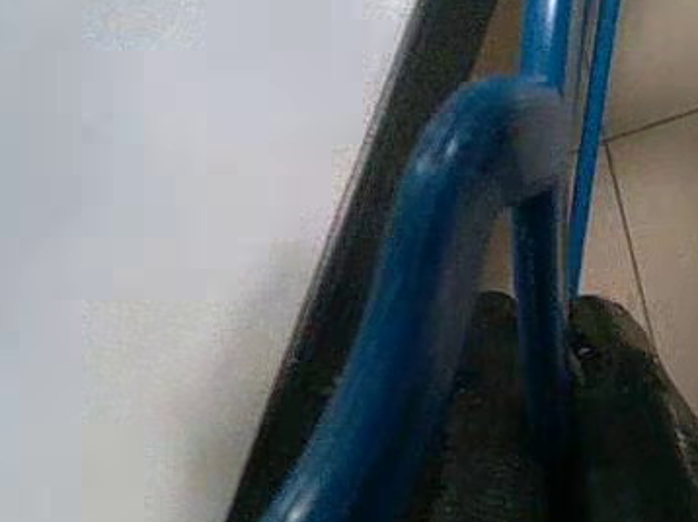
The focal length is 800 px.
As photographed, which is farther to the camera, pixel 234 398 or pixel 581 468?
pixel 234 398

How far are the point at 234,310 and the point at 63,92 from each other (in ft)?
0.20

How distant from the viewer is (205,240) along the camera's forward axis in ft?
0.45

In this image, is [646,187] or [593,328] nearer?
[593,328]

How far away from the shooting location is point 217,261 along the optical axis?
134 millimetres

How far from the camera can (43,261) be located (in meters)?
0.15

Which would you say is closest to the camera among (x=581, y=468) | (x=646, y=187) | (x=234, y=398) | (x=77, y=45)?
(x=581, y=468)

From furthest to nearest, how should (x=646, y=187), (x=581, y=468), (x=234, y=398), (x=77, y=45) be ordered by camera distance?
(x=646, y=187)
(x=77, y=45)
(x=234, y=398)
(x=581, y=468)

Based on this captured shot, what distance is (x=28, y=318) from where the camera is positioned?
152 millimetres

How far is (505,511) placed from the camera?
0.06m

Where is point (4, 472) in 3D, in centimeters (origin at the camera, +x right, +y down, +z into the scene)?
(-5.9, 3.7, 14.7)

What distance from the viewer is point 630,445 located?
0.06 metres

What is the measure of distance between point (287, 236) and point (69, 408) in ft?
0.16

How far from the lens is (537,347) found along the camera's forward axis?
0.220 ft

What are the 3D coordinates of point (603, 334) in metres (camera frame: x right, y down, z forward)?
(0.026, 0.007, 0.079)

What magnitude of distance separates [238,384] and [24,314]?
4.9 cm

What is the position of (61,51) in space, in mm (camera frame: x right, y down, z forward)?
(-54, -40, 160)

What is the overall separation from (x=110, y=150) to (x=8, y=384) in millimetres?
45

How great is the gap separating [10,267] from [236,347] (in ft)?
0.18

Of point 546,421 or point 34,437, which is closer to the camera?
point 546,421

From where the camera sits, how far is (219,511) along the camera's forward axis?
0.12m

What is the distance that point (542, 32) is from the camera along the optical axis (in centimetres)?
6.3

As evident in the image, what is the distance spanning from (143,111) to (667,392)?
0.11 meters
